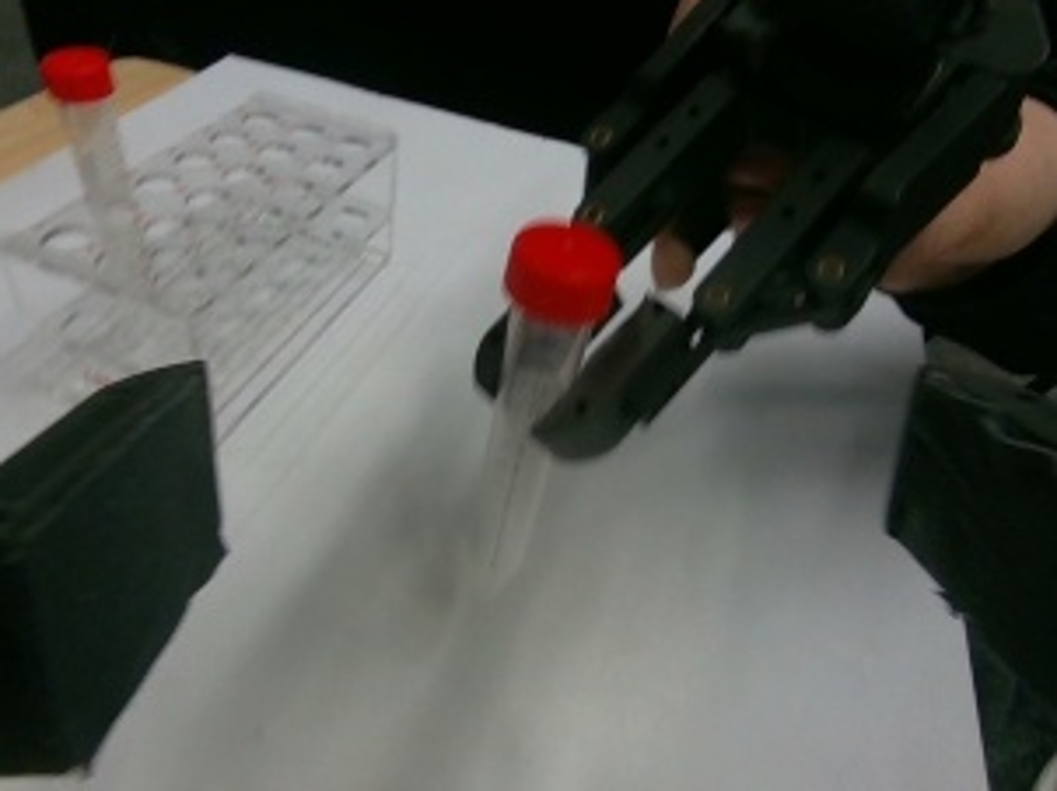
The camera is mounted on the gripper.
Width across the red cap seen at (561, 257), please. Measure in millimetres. 20
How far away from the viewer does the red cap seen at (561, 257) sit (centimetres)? 14.1
